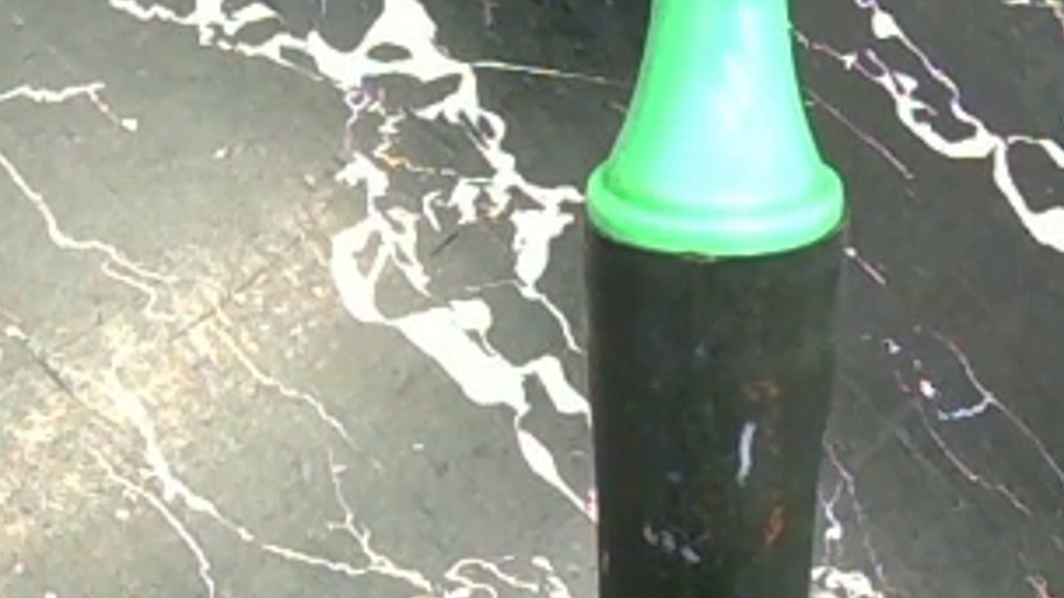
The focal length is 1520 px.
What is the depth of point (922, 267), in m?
0.370
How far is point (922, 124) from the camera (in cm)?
37.8
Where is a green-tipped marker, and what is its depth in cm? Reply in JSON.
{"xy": [715, 194], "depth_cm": 8.7}
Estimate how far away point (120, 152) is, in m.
0.296
